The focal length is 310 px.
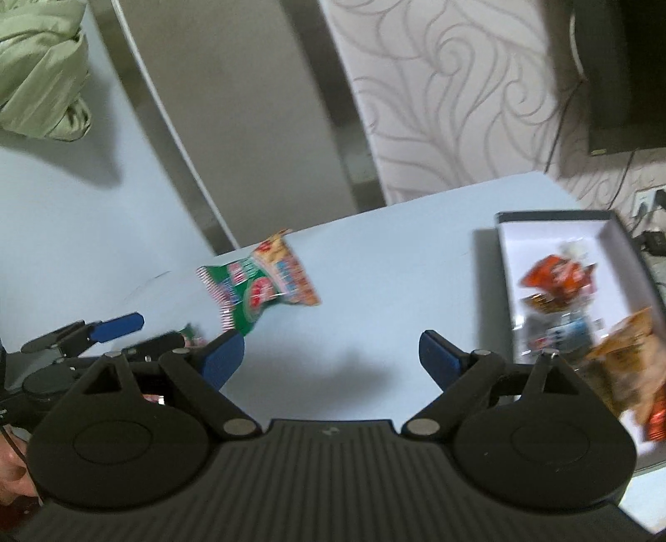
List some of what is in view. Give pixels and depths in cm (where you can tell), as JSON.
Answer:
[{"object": "peanut bag", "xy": [628, 346]}, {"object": "green jacket", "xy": [37, 67]}, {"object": "black box", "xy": [505, 217], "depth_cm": 32.9}, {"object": "dropped orange packet", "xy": [556, 271], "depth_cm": 25.7}]

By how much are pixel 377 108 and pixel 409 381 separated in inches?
18.38

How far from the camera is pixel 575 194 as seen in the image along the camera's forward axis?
0.581 meters

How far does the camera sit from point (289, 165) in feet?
1.787

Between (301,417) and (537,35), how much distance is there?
730 millimetres

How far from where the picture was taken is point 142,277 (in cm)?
66.5

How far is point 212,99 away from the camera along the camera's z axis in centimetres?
46.6

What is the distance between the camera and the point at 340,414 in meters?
0.257

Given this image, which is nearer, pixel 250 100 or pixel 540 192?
pixel 540 192

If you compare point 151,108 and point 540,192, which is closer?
point 540,192

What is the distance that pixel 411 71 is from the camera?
469mm

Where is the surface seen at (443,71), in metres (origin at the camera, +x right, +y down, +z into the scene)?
(0.203, -0.345, 0.462)

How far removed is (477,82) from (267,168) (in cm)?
43.2

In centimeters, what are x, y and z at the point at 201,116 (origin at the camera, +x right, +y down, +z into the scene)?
(-23.5, -26.2, 48.5)

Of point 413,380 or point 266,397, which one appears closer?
point 413,380

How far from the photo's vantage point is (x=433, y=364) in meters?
0.116

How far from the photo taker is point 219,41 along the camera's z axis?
398mm

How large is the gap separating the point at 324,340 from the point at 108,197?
2.024ft
